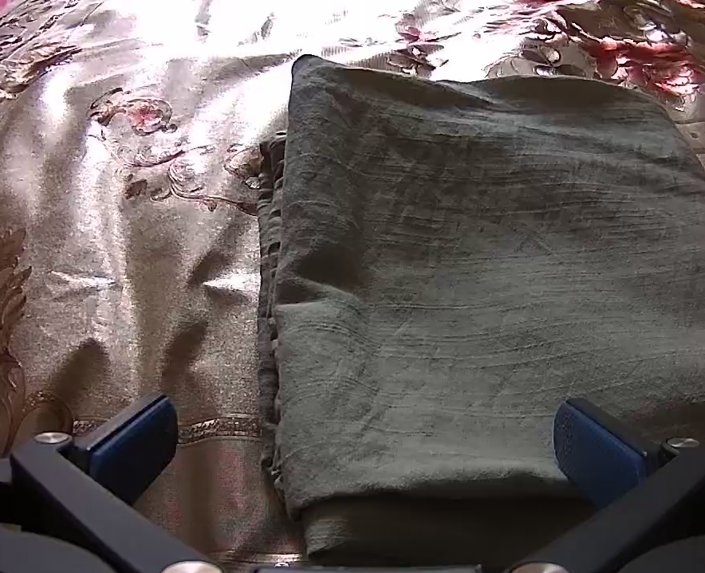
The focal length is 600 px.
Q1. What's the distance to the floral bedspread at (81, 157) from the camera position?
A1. 28.9 centimeters.

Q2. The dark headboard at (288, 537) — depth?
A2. No dark headboard visible.

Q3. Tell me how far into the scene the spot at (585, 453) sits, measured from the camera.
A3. 11.0 centimeters.

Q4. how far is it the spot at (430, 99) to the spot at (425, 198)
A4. 5.9 centimeters.

